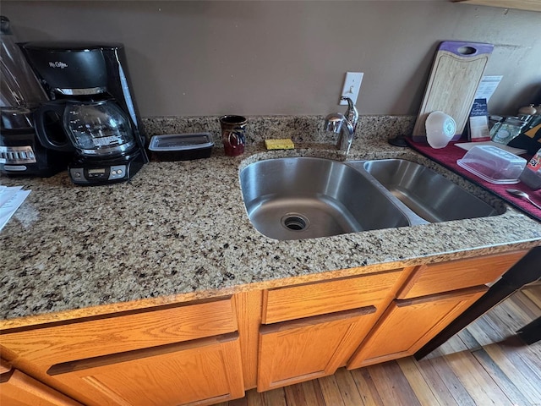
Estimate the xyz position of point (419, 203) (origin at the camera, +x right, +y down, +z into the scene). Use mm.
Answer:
(644, 2, 1021)

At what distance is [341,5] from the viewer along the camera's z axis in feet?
2.62

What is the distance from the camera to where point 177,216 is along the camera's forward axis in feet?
2.00

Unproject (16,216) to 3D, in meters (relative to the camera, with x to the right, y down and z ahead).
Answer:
(-0.62, 0.03, 0.58)

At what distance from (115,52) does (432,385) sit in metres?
1.76

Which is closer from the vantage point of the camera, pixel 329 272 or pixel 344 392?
pixel 329 272

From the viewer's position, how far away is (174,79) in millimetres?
833

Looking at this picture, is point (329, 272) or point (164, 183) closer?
point (329, 272)

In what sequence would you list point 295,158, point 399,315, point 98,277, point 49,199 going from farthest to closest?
1. point 295,158
2. point 399,315
3. point 49,199
4. point 98,277

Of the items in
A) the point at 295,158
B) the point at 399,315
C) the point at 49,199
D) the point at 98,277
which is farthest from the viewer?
the point at 295,158

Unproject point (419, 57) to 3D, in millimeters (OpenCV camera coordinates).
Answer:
(600, -586, 951)

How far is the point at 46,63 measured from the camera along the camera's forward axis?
540mm

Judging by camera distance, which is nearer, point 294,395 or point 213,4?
point 213,4

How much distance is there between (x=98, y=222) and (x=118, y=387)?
0.46 m

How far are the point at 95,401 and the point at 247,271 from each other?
2.01 feet

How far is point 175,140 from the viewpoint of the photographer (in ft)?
2.90

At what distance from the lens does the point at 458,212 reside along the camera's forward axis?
2.90ft

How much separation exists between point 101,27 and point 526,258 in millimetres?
1476

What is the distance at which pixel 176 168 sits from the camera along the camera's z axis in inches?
31.7

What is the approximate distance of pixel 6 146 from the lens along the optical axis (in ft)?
2.14

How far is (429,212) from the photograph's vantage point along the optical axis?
98 centimetres

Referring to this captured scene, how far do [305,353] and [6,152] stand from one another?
3.57 feet

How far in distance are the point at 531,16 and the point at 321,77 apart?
877mm
